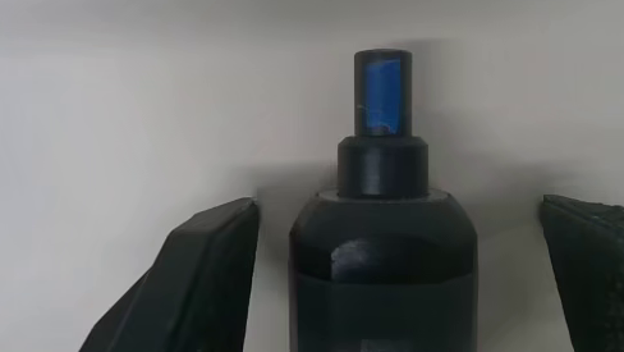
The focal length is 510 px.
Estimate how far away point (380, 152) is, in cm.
8.7
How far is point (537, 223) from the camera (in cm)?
10.6
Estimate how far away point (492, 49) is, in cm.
10.3
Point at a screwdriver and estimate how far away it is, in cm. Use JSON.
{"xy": [382, 280], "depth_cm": 8.0}
